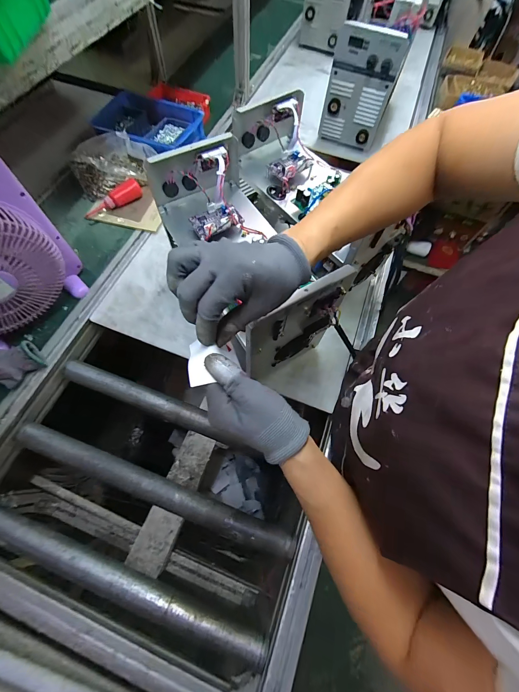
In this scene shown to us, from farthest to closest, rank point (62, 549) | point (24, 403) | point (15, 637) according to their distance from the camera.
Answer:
point (24, 403), point (62, 549), point (15, 637)

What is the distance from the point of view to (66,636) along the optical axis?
44.7cm

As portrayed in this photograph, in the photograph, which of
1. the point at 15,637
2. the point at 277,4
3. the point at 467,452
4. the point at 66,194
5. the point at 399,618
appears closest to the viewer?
the point at 467,452

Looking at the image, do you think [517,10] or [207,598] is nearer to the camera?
[207,598]

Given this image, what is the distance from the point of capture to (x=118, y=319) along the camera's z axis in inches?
25.69

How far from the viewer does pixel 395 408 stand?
20.8 centimetres

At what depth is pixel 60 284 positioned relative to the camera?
0.610 metres

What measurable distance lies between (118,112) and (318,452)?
119.6cm

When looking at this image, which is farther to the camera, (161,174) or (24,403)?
(24,403)

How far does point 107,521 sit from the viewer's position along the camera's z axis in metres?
0.726

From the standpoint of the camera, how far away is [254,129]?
588 millimetres

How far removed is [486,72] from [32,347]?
186.2 cm

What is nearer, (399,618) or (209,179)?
(399,618)

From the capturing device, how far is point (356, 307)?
74.2 centimetres

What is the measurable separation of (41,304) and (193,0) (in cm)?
172.7

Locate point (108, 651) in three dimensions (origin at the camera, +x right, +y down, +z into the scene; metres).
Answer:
(-0.243, 0.490, 0.446)

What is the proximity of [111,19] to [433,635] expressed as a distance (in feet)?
3.115

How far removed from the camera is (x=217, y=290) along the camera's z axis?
9.22 inches

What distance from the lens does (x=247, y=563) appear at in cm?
74.1

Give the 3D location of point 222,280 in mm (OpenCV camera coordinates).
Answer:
(-31, -55, 232)

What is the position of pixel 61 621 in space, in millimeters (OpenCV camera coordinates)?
(-323, 451, 456)

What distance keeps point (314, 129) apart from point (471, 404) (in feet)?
3.870

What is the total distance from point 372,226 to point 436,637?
355 millimetres
